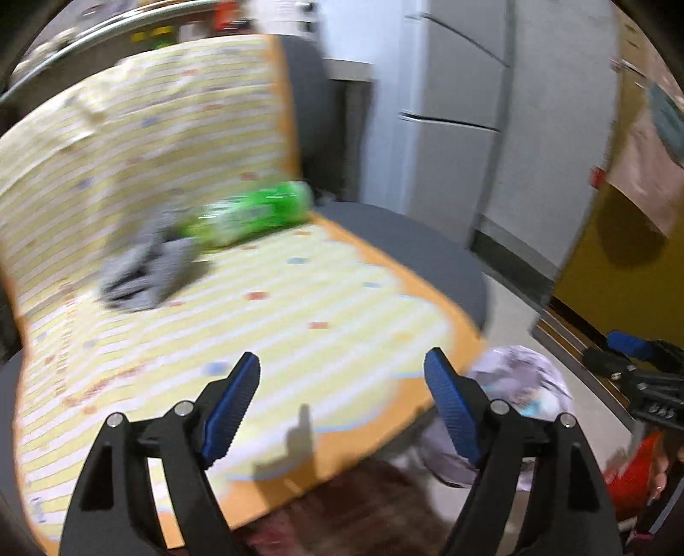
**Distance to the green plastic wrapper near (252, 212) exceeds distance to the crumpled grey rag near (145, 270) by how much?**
Just about 86 millimeters.

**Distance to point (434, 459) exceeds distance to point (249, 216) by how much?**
Just about 67 millimeters.

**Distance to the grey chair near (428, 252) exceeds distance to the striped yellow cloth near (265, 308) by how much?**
Just about 71 millimeters.

